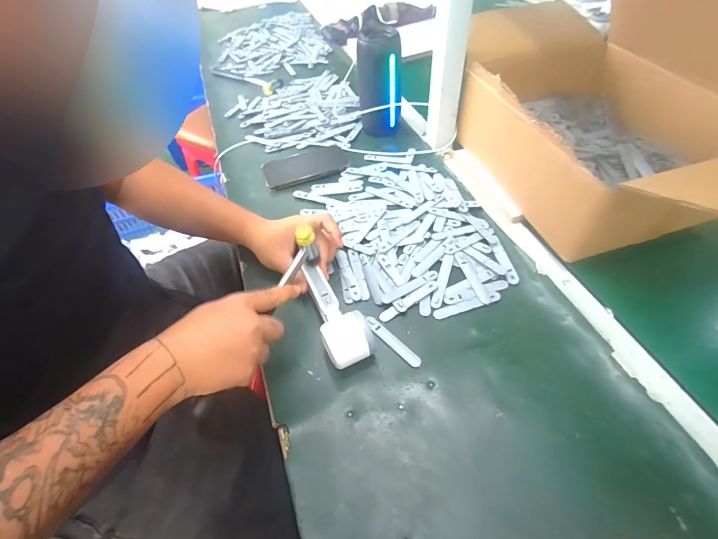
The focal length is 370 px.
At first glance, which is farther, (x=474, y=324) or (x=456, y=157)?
(x=456, y=157)

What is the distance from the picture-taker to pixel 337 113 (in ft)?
2.707

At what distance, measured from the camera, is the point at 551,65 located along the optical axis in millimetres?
716

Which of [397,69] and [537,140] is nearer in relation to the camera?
[537,140]

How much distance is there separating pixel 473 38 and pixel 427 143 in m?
0.220

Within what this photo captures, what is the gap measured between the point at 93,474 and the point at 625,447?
49.4cm

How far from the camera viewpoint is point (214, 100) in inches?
36.75

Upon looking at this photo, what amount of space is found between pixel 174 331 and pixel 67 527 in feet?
1.022

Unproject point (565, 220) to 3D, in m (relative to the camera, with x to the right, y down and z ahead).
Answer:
(0.281, -0.066, 0.499)

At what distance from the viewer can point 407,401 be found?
431mm

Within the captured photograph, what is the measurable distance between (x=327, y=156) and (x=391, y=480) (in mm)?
574

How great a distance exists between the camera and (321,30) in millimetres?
1162

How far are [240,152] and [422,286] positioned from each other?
19.37 inches

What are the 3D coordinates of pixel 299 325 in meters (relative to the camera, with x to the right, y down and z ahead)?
(-0.082, 0.077, 0.505)

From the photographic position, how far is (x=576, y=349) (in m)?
0.444

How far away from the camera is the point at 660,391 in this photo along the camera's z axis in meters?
0.416

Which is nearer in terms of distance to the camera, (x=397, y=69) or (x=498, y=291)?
(x=498, y=291)

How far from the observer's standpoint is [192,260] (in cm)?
71.2

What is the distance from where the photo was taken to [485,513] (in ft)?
1.172

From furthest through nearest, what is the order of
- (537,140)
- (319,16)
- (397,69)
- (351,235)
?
(319,16), (397,69), (351,235), (537,140)

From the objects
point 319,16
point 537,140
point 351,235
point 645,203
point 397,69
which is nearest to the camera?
point 645,203

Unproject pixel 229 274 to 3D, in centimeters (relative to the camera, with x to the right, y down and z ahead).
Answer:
(-25.9, 1.0, 73.6)

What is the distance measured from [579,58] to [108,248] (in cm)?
84.1
